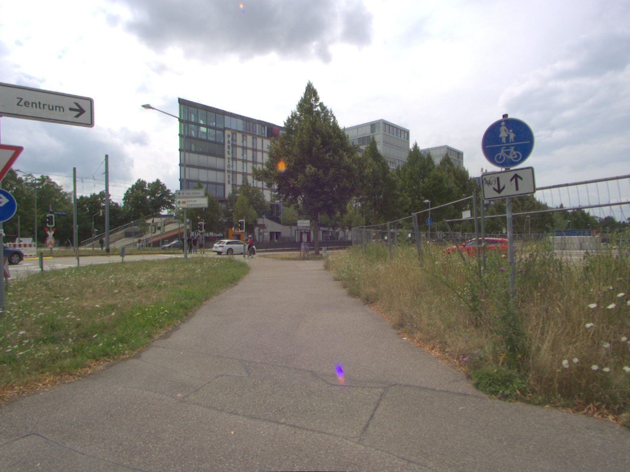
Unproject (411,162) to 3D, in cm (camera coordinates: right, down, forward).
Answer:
(1238, -909, 5037)

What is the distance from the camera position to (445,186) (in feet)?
153

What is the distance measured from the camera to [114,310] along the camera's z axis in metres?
7.34

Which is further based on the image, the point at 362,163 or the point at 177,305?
the point at 362,163

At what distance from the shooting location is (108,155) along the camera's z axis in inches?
1372

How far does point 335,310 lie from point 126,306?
424 cm

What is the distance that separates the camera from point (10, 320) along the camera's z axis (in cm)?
639

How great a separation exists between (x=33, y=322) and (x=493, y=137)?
24.2ft

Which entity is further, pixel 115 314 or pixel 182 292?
pixel 182 292

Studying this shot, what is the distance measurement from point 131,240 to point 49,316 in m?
74.1

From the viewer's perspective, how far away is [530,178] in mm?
4798

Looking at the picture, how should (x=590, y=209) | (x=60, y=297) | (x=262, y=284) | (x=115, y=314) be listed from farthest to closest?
(x=262, y=284), (x=60, y=297), (x=115, y=314), (x=590, y=209)

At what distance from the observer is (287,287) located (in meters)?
11.8

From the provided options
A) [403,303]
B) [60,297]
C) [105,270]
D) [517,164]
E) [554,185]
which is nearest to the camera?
[554,185]

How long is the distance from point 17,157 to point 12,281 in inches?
194

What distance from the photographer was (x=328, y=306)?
8.26 meters

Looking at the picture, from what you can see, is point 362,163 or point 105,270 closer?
point 105,270

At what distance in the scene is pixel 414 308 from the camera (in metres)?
6.60

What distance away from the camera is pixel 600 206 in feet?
13.8

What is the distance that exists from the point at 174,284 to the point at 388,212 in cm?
3312

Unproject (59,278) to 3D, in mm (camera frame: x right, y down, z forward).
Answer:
(-8355, 1343, 12394)

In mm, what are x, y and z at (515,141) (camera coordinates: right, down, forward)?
(2531, -1148, 4986)

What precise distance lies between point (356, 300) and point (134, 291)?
5.59 m
